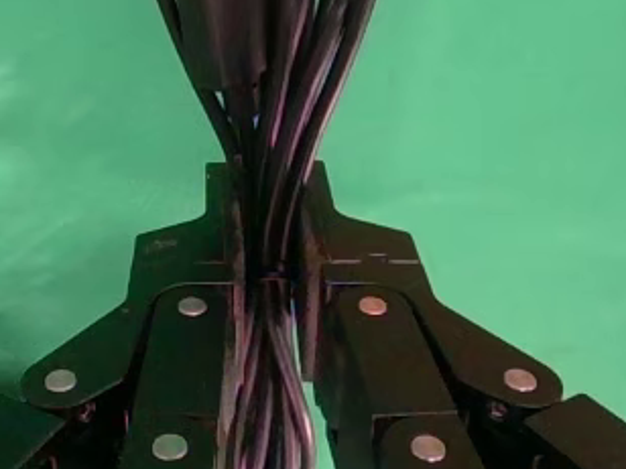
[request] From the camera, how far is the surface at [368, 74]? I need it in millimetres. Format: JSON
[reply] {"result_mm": 318}
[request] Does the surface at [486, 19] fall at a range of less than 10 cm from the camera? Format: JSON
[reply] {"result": false}
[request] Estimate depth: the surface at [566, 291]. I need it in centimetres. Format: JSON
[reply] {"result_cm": 37.0}
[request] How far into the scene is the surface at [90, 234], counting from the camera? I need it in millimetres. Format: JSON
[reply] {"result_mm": 294}
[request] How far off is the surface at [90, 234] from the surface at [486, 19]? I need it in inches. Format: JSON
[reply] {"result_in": 6.4}
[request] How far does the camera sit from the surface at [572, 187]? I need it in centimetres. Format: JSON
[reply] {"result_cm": 36.0}
